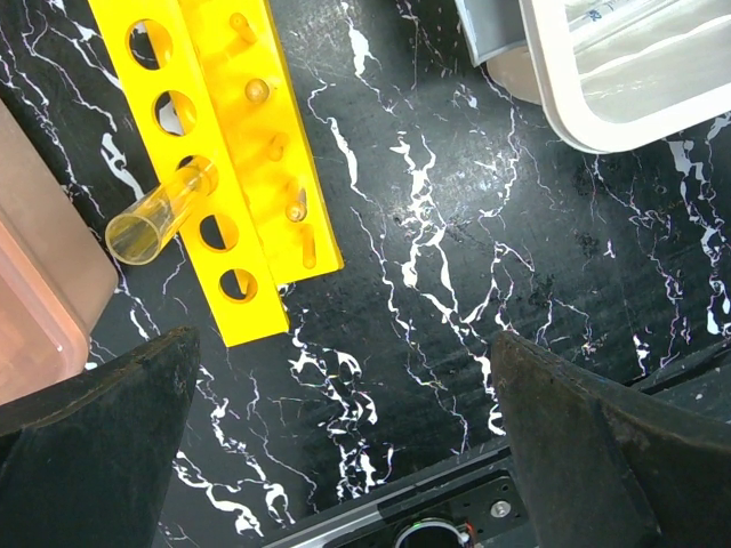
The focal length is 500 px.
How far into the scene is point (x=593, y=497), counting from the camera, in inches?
3.5
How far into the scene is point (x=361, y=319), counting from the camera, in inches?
15.4
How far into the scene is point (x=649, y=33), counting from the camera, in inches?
13.0
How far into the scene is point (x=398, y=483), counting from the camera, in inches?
18.0
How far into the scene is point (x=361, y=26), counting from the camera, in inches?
12.4
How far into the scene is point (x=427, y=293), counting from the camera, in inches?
15.4
